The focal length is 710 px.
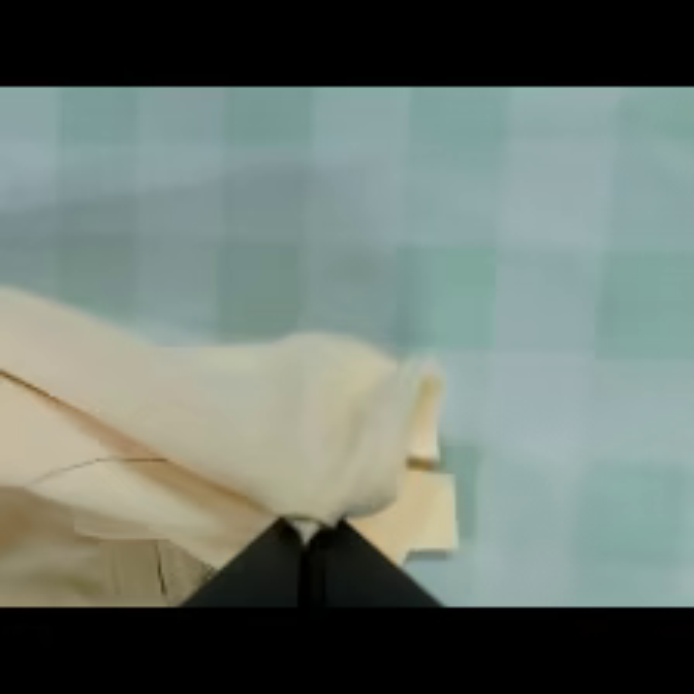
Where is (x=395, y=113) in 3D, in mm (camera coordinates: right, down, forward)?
(38, -112, 291)

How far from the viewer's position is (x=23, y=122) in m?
0.331

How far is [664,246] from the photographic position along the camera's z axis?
0.892 ft

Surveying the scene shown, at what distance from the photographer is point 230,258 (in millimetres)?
312

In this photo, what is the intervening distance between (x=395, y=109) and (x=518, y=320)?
0.328 ft

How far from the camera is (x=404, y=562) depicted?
0.293 meters

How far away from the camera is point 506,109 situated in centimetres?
28.1

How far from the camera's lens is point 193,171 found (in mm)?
314

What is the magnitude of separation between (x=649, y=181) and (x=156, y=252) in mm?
204

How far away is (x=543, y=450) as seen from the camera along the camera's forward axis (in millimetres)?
284

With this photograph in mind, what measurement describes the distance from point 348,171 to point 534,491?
0.152 meters

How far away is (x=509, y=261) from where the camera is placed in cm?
28.5

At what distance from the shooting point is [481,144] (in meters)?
0.284

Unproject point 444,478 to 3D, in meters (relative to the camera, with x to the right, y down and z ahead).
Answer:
(0.059, 0.038, 0.290)

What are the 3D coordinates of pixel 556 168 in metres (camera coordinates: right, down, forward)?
(0.100, -0.085, 0.278)

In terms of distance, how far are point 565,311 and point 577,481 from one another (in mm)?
68

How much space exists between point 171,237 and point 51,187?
6.5cm

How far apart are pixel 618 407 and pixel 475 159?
0.371ft
